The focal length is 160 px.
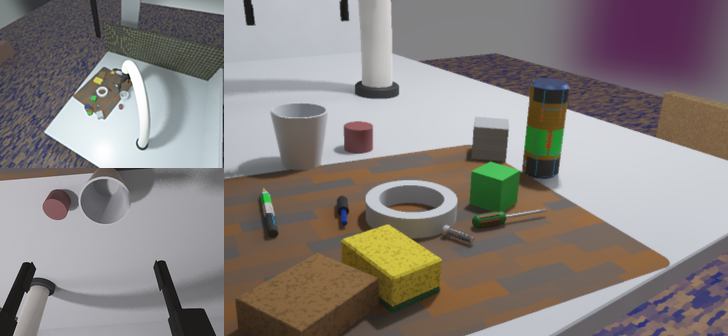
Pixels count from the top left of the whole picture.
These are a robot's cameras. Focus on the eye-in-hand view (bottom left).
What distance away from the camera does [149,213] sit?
0.326 metres

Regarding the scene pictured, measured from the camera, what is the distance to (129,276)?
0.487 metres

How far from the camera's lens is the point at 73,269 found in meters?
0.461

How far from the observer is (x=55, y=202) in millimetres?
267

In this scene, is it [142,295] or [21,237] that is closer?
[21,237]

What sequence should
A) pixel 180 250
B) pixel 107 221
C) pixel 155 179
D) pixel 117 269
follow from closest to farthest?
pixel 107 221 → pixel 155 179 → pixel 180 250 → pixel 117 269

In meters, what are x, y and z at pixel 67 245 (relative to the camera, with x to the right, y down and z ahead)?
(-0.112, -0.017, 0.391)

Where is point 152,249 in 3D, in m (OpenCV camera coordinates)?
(0.103, -0.006, 0.401)

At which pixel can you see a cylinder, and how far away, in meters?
[57, 204], 0.270 meters

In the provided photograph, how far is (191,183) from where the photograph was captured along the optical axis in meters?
0.282

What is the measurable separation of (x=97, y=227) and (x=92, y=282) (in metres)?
0.228

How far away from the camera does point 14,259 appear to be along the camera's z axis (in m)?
0.431

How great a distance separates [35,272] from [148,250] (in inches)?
13.64

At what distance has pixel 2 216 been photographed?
0.331m

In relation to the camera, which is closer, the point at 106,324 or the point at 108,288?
the point at 108,288

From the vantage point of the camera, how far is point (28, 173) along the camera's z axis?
267 mm

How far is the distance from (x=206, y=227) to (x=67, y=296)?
0.494 metres

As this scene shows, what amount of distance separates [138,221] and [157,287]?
286 millimetres
